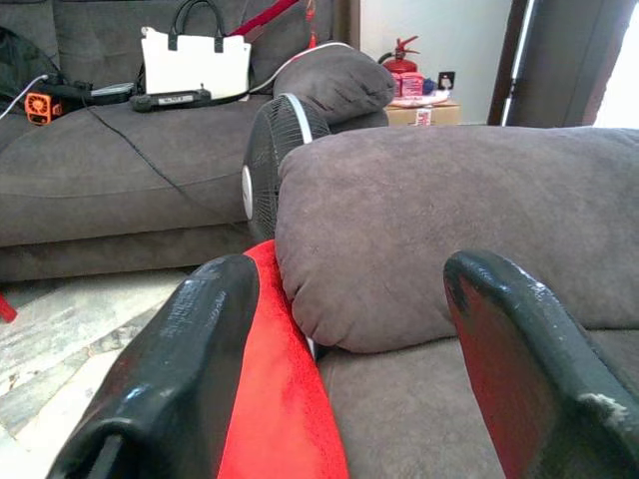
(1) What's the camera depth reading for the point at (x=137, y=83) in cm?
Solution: 110.5 centimeters
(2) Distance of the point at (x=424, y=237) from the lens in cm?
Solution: 36.3 centimeters
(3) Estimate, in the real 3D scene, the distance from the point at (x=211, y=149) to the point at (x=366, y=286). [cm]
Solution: 65.0 centimeters
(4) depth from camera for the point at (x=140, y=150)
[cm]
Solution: 89.0 centimeters
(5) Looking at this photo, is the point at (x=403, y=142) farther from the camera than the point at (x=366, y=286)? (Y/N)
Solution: Y
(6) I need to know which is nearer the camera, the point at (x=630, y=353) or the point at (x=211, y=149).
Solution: the point at (x=630, y=353)
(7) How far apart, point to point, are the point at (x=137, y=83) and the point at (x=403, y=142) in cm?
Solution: 94.9 centimeters
